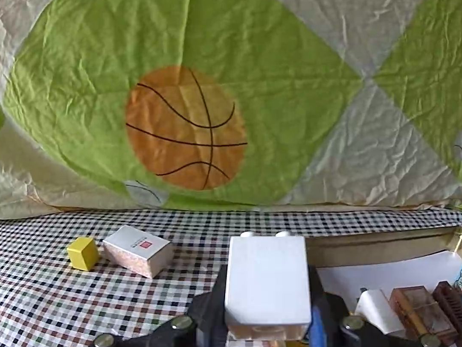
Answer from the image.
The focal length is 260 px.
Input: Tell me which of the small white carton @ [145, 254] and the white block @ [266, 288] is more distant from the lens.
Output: the small white carton
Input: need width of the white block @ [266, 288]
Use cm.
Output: Just about 3.1cm.
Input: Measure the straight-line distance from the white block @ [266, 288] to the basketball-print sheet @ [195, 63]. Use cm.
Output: Estimated: 27.6cm.
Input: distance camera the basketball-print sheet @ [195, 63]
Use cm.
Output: That's 26.5cm.
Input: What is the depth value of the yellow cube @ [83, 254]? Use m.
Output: 0.234m, roughly.
